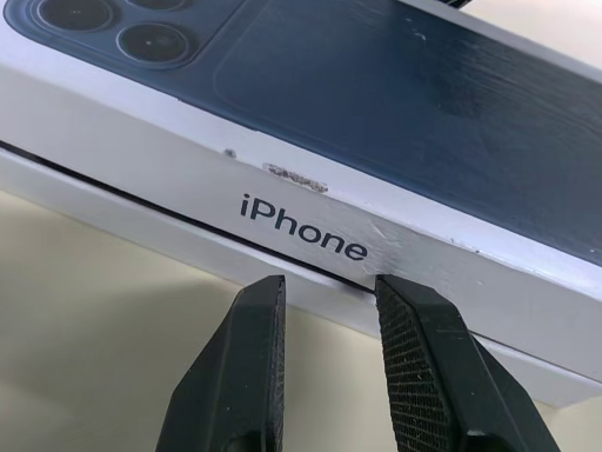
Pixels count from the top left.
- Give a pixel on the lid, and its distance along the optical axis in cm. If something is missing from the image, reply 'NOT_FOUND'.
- (382, 140), 10 cm
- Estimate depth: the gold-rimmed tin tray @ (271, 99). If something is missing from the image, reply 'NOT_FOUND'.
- NOT_FOUND
